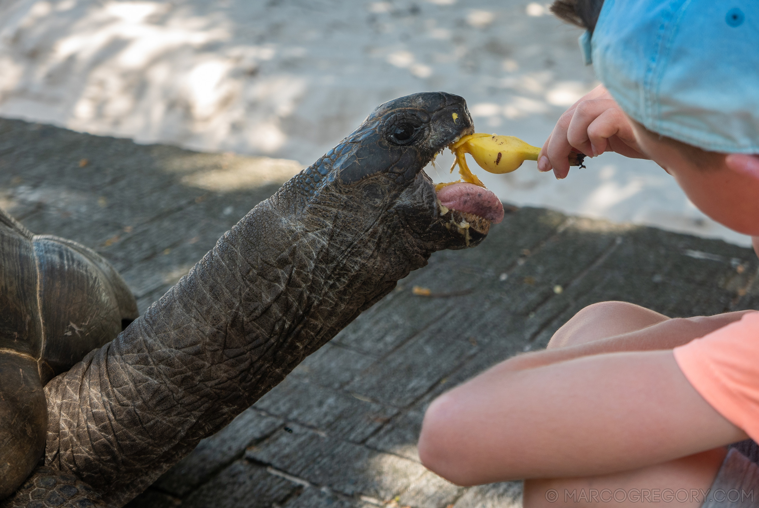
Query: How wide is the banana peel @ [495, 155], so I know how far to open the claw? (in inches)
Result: 1.5
